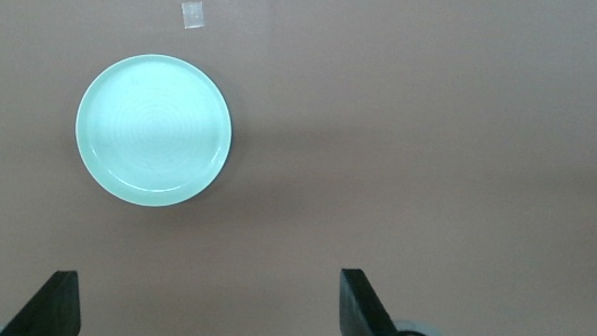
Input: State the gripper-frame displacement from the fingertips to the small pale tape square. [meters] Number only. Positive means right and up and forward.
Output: [-0.044, +0.151, +0.379]
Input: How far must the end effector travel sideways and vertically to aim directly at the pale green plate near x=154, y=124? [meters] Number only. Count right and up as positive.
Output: [-0.092, +0.014]
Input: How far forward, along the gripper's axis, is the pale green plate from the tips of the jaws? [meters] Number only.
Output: 0.383
